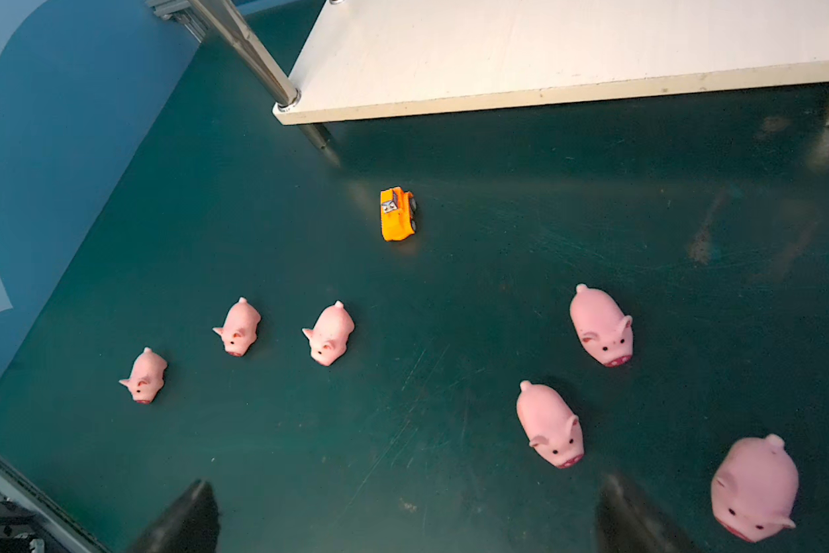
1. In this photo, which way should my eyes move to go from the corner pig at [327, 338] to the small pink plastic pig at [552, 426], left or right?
right
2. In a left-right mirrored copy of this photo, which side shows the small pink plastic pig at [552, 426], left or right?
left
